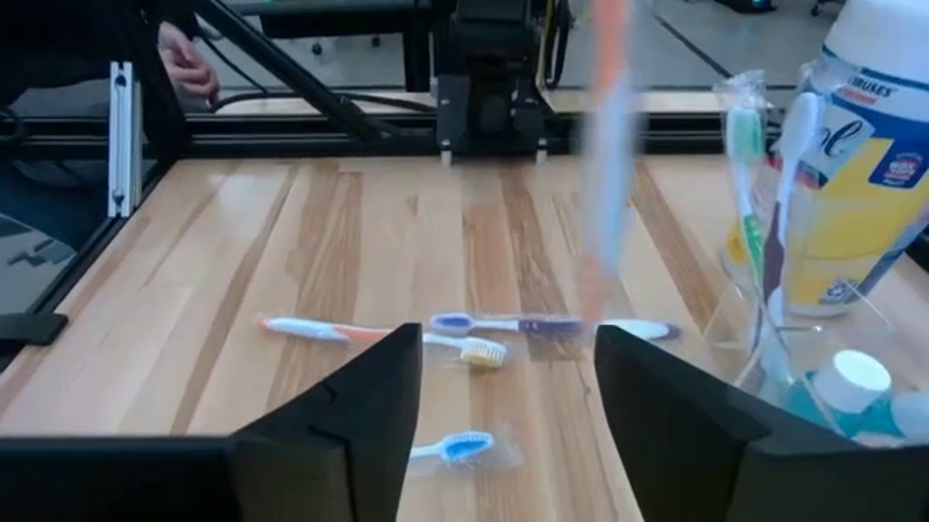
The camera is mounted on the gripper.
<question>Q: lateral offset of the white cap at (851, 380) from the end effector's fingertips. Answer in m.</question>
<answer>right 0.166m</answer>
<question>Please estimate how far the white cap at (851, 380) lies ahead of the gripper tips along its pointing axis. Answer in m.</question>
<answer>roughly 0.085m</answer>
